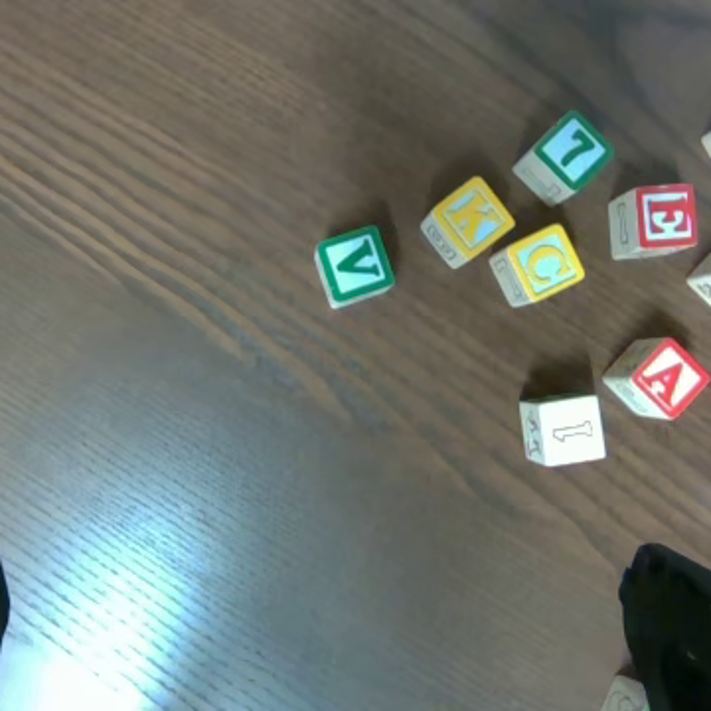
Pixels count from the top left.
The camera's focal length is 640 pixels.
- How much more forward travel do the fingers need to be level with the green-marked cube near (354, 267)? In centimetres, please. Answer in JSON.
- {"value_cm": 21.9}
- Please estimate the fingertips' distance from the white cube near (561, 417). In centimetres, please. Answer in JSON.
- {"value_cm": 24.0}
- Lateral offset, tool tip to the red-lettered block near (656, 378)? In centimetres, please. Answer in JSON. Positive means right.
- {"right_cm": 16.6}
